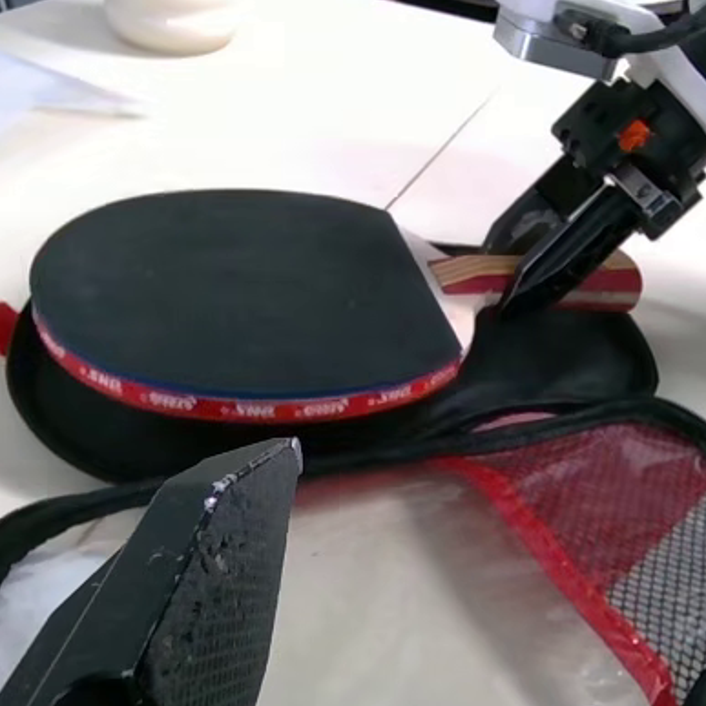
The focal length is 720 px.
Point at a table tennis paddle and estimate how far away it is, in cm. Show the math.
Pixel: (349, 318)
Edges: (31, 307), (484, 307)
Apparent size = 484 − 31 = 453 px
True size ≈ 16.7 cm
Depth = focal length × true size / apparent size = 720 × 16.7 / 453 = 26.5 cm
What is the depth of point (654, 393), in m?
0.31
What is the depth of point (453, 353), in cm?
26.3
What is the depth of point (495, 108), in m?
0.55
